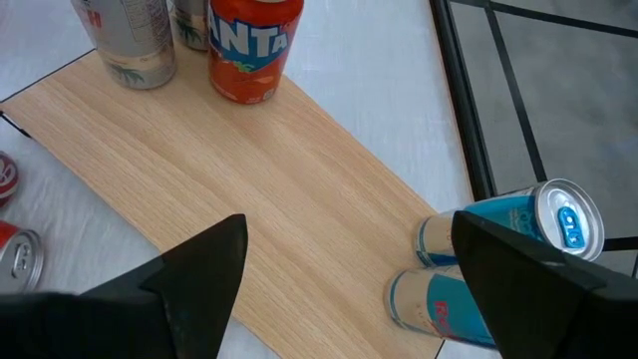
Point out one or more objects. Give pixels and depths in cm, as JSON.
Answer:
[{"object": "orange Fanta can", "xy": [253, 45], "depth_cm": 22.5}, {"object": "silver can", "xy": [131, 40], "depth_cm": 22.3}]

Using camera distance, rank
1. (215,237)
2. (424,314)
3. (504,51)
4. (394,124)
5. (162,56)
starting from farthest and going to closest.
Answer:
(504,51)
(394,124)
(162,56)
(424,314)
(215,237)

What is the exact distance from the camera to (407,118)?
415mm

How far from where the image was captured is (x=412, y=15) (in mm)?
476

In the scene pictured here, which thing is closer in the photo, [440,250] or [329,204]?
[440,250]

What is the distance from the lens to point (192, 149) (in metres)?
0.284

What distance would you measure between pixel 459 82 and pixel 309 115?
9.61 inches

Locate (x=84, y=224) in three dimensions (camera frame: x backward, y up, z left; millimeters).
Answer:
(-280, -40, 205)

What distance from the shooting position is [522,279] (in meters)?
0.074

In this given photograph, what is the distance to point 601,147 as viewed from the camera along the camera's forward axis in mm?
1865

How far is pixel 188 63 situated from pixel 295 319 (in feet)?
0.821

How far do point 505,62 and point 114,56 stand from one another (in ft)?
6.814

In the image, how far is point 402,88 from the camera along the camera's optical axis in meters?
0.428

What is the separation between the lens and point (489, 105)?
5.520 ft

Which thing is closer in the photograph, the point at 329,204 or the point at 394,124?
the point at 329,204

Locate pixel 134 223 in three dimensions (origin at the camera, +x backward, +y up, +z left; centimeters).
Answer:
(-25.4, -3.6, 14.6)

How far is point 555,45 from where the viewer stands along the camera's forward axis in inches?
79.64

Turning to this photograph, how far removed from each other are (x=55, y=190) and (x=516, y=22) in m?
2.426
